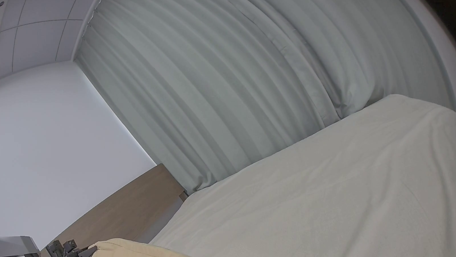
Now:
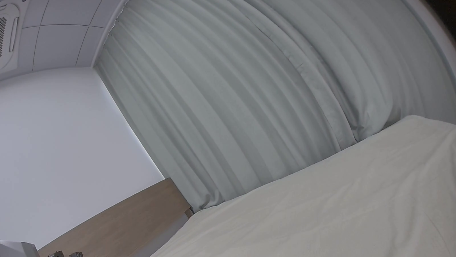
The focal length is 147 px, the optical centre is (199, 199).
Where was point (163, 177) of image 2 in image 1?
[155, 163]
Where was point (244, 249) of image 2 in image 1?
[240, 220]
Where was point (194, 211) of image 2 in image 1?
[188, 193]
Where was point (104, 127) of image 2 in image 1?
[92, 119]
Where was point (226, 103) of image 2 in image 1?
[213, 87]
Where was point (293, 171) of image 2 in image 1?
[281, 149]
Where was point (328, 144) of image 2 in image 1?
[312, 122]
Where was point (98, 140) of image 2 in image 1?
[87, 134]
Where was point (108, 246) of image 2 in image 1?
[110, 235]
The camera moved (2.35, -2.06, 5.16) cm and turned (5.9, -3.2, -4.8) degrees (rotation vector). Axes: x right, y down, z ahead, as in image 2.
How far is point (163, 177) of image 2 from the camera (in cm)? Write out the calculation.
Same point in image 1: (155, 163)
Lens distortion: small
Corrected for the turn = (155, 163) rotated by (-5.9, 3.2, 4.8) degrees = (167, 176)
Disparity in x = 167 - 163 = 4 px, too small to triangulate
Depth ≈ 155.4 cm
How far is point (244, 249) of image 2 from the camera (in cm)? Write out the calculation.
Same point in image 1: (240, 220)
Lens distortion: small
Corrected for the turn = (240, 220) rotated by (-5.9, 3.2, 4.8) degrees = (247, 240)
Disparity in y = 240 - 249 = -9 px, too small to triangulate
Depth ≈ 49.1 cm
